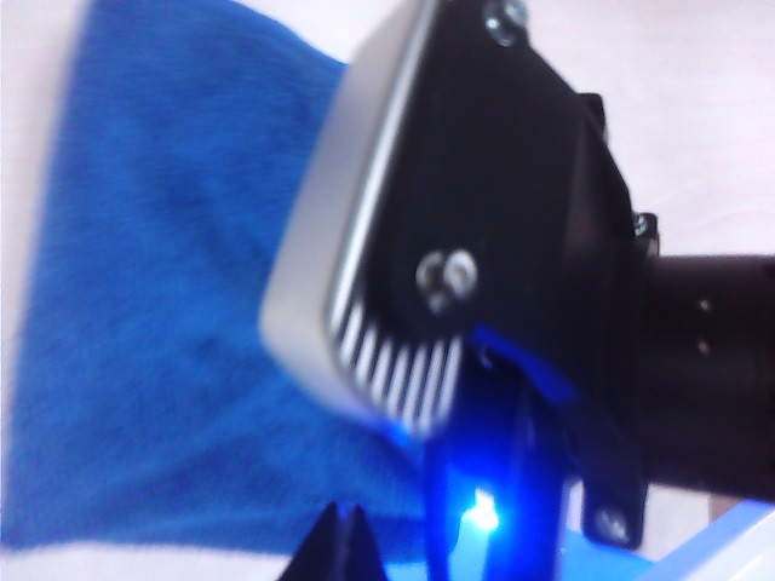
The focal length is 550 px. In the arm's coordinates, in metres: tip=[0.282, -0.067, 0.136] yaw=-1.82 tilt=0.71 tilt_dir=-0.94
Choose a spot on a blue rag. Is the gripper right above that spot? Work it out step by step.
Blue rag: at (160, 430)
Where the gripper would land: (226, 411)
Gap right in the image: about -0.020 m
Gap up in the image: about -0.004 m
Image right, in the arm's axes = (cos(yaw), sin(yaw)) = (cos(-1.82), sin(-1.82)) = (-0.247, -0.969)
Image up, in the arm's axes = (-sin(yaw), cos(yaw)) = (0.969, -0.247)
Move = gap right * image right + gap up * image up = -0.020 * (-0.247, -0.969) + (-0.004) * (0.969, -0.247) = (0.001, 0.020) m
Goal = tip + move = (0.282, -0.067) + (0.001, 0.020) = (0.283, -0.047) m
Length of the move = sqrt(0.001^2 + 0.020^2) = 0.02002 m
Lined up (within 0.02 m)? 0.02002 >= 0.02, so no
